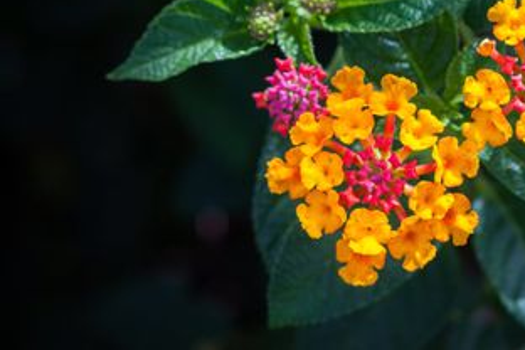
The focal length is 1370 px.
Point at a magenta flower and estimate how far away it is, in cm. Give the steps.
Location: (293, 93)
Endpoints: (270, 115), (320, 68)
Span in pixels = sqrt((320 - 270)^2 + (115 - 68)^2) = 69 px
Actual span ≈ 1.3 cm
Distance from the camera = focal length * actual span / span in pixels = 1370 * 1.3 / 69 = 25.8 cm
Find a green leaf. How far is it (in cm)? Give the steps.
Location: (305, 259)
Endpoints: (258, 164), (342, 315)
Span in pixels = sqrt((342 - 258)^2 + (315 - 164)^2) = 173 px
Actual span ≈ 3.6 cm
Distance from the camera = focal length * actual span / span in pixels = 1370 * 3.6 / 173 = 28.5 cm
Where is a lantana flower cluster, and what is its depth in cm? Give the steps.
Location: (374, 174)
Endpoints: (280, 79), (455, 244)
Span in pixels = sqrt((455 - 280)^2 + (244 - 79)^2) = 241 px
Actual span ≈ 4.4 cm
Distance from the camera = focal length * actual span / span in pixels = 1370 * 4.4 / 241 = 25.0 cm
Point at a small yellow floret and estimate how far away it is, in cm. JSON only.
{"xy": [413, 244], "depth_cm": 25.4}
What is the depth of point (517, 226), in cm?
30.8
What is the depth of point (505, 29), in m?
0.25
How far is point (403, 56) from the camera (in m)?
0.28
